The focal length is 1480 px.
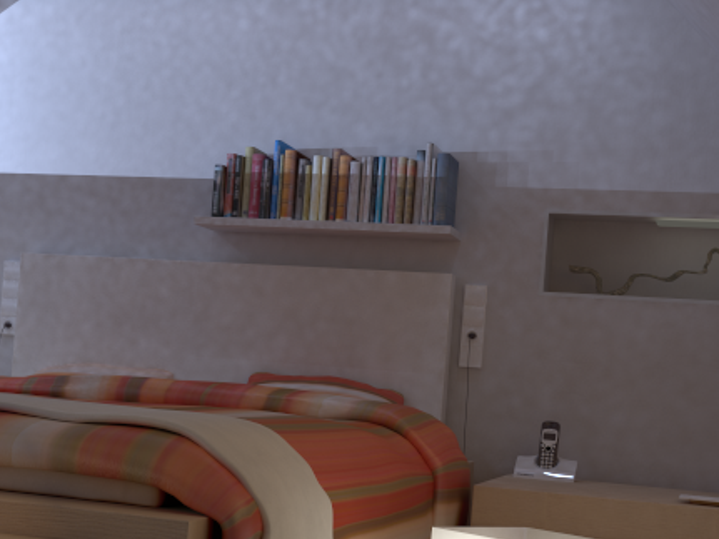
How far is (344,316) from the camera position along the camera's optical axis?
5247 mm

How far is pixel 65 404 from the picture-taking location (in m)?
2.78

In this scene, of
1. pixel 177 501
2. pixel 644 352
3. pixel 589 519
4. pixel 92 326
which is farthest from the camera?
pixel 92 326

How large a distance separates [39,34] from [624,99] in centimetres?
222

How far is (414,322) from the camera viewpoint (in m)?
5.19

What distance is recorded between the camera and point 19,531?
2.32 meters

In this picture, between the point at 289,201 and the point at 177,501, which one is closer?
the point at 177,501

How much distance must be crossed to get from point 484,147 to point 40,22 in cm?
181

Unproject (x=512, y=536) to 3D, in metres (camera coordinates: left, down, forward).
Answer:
(-0.30, 0.53, 2.95)

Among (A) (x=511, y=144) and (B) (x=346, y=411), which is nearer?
(B) (x=346, y=411)

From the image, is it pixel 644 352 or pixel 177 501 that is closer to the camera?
pixel 177 501

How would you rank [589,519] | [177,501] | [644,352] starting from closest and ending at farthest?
[177,501] → [589,519] → [644,352]

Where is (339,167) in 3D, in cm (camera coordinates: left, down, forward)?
(7, -35, 521)

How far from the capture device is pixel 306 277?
17.4 feet

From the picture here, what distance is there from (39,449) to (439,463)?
1.88 m

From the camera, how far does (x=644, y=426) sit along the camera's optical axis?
16.7ft

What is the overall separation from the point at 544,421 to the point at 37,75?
92.0 inches

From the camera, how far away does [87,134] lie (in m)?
5.64

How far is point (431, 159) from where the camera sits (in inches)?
202

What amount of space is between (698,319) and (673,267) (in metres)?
0.37

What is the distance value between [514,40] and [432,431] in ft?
5.50

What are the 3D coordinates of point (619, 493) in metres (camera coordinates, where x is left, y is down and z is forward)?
(-0.76, 0.66, 4.47)

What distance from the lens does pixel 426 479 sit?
3.99m
